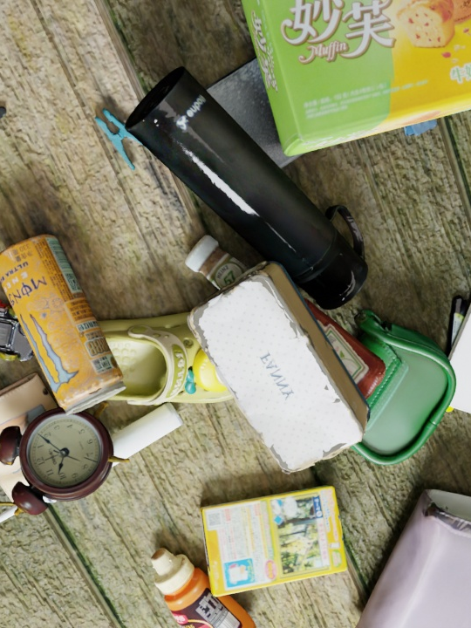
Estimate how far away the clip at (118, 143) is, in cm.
68.7
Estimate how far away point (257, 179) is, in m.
0.658
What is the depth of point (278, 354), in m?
0.648
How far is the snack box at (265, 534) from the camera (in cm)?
81.5
